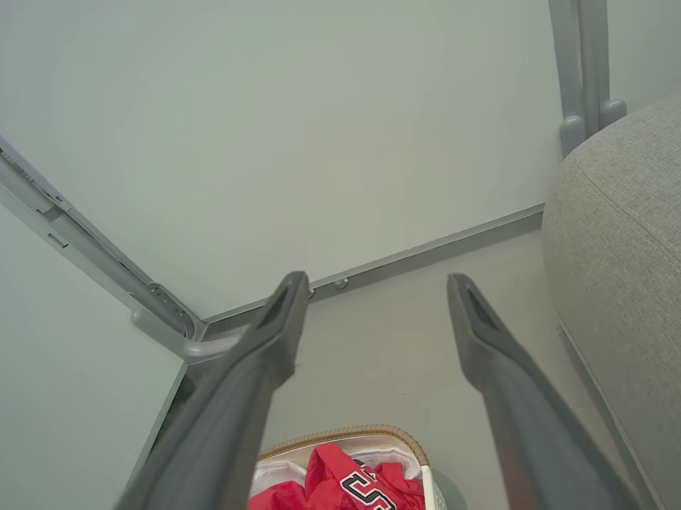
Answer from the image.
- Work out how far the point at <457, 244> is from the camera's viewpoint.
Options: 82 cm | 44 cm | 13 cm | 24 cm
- 82 cm
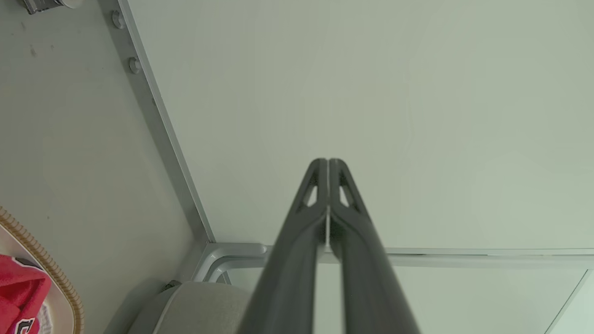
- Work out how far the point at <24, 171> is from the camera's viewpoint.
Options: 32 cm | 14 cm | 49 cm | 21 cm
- 49 cm
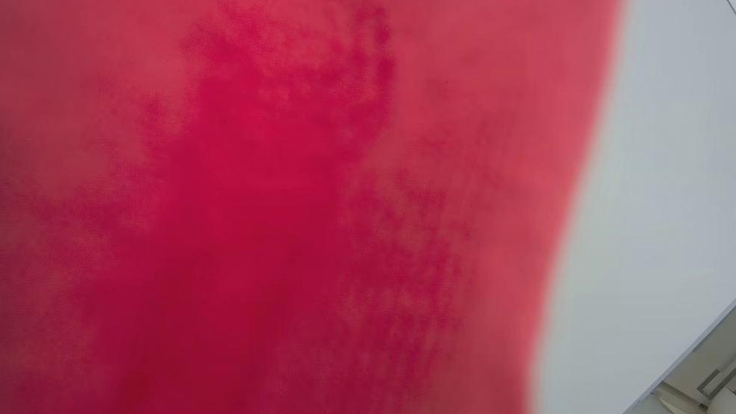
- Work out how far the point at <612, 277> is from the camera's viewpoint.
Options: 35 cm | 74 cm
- 74 cm
